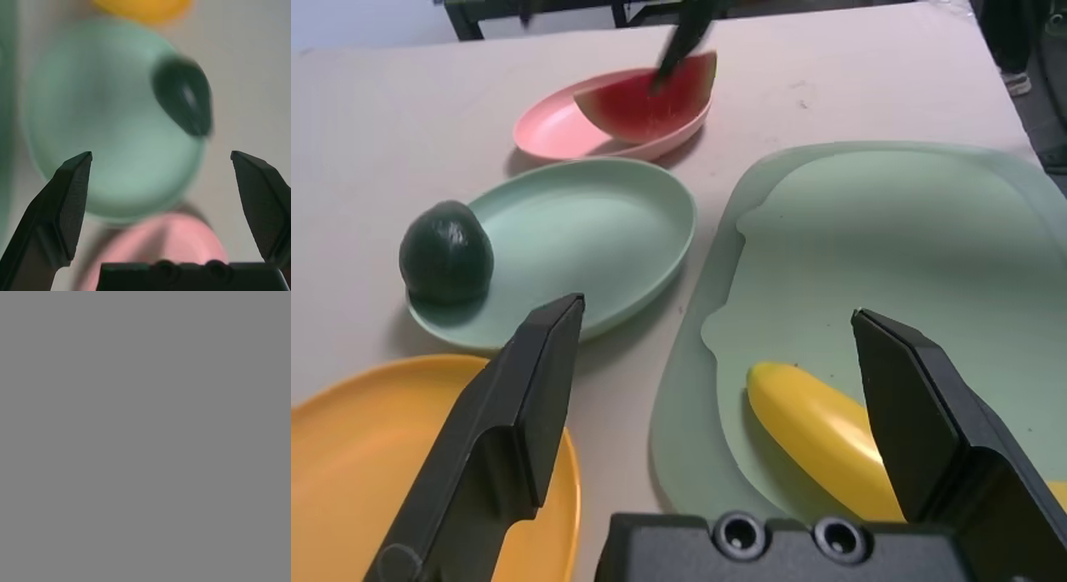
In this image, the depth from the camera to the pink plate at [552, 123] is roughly 51 centimeters.
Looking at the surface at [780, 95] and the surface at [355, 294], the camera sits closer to the surface at [355, 294].
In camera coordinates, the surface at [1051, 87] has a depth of 202 centimeters.
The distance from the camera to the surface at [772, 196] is 36 centimeters.
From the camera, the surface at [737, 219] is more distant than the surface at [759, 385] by 13 centimeters.
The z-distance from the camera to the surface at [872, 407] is 11 centimeters.
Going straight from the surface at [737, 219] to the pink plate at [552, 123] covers 27 centimeters.
